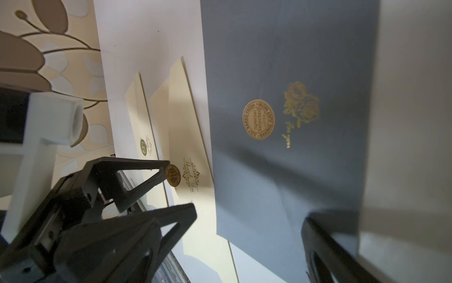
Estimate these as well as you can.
Would shifting the gripper to the right, as the camera sees it, shrink its sideways misalignment with the round bronze seal at pixel 171,172?
no
So that the arms' paths don't cross, which object should the right-hand arm in the image handle, the round bronze seal at pixel 171,172 or the gold seal at pixel 258,111?
the gold seal
